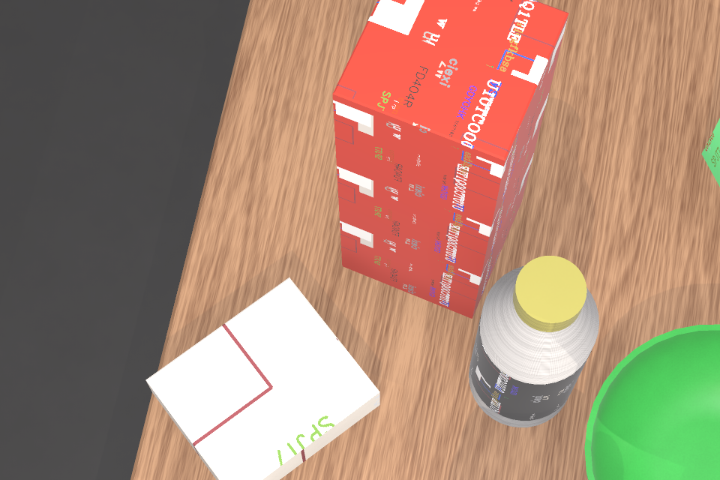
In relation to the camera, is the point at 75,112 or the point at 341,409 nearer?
the point at 341,409

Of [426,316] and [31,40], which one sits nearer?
[426,316]

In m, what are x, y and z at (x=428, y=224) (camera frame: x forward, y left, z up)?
(0.683, -0.031, 0.007)

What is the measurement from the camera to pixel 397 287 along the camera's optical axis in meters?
0.784

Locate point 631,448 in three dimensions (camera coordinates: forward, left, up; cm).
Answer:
(74.9, -13.5, -10.3)

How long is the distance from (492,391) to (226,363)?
0.131 metres

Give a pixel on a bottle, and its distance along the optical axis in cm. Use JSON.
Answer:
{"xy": [532, 342], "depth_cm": 65.3}

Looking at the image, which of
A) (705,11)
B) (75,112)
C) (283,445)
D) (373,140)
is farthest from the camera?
(75,112)

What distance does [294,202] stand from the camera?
80.3 centimetres

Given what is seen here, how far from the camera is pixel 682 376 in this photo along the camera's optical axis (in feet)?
2.480

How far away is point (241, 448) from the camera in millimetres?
729

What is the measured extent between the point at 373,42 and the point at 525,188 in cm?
22.3

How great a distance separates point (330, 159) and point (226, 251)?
0.075 metres

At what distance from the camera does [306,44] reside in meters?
0.835

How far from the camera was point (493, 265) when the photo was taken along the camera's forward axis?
0.779 metres

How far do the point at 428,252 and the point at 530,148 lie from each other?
68 mm

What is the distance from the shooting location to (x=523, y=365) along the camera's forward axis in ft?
2.181

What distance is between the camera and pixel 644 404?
29.68 inches
